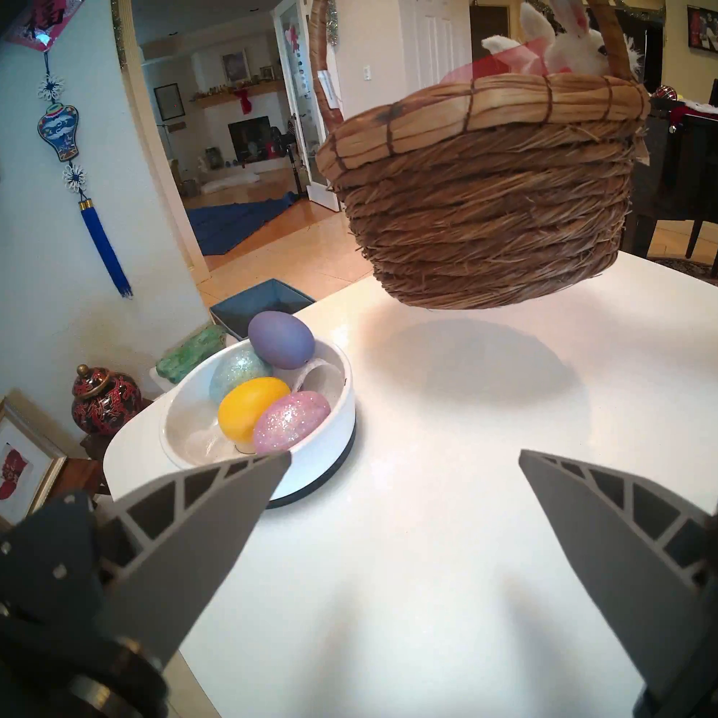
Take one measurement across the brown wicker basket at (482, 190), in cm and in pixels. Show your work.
True span: about 11.8 cm
Edge pixels: (469, 82), (530, 298)
Span in pixels = sqrt((530 - 469)^2 + (298 - 82)^2) = 224 px
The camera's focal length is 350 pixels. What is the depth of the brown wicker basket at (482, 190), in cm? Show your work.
Distance from the camera = focal length * true span / span in pixels = 350 * 11.8 / 224 = 18.4 cm
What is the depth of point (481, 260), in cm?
19.5
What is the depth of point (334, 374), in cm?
26.3
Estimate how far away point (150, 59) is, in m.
3.836
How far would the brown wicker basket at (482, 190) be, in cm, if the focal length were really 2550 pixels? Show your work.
Distance from the camera = focal length * true span / span in pixels = 2550 * 11.8 / 224 = 134.3 cm
